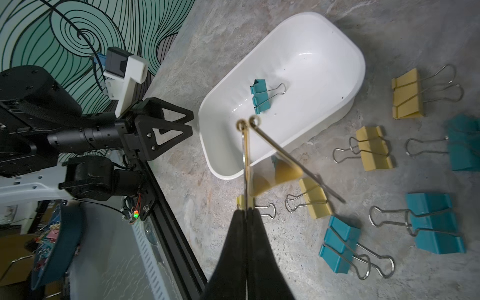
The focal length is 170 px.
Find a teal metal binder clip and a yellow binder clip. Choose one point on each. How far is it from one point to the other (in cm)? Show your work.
Teal metal binder clip: pixel (432, 224), depth ≈ 15.9 cm
Yellow binder clip: pixel (372, 146), depth ≈ 20.6 cm
Difference in the image plane ≈ 7.3 cm
Depth difference = 20.6 - 15.9 = 4.7 cm
Distance = √(difference in the image plane² + depth difference²) = √(7.3² + 4.7²) = 8.7 cm
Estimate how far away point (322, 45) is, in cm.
25.6
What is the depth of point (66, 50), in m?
0.49
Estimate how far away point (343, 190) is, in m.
0.22
